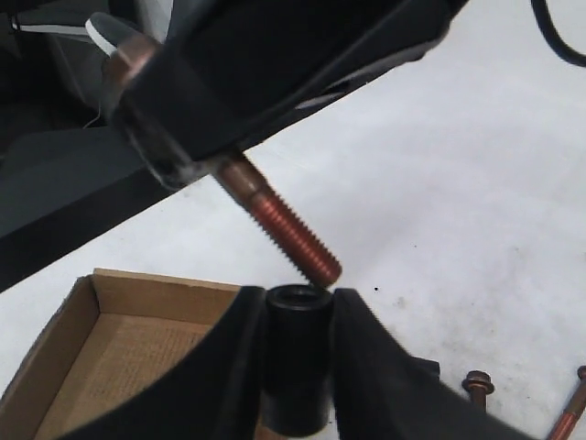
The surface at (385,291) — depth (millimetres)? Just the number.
362
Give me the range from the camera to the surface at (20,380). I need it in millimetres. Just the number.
255
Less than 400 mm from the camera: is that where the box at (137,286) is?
Yes
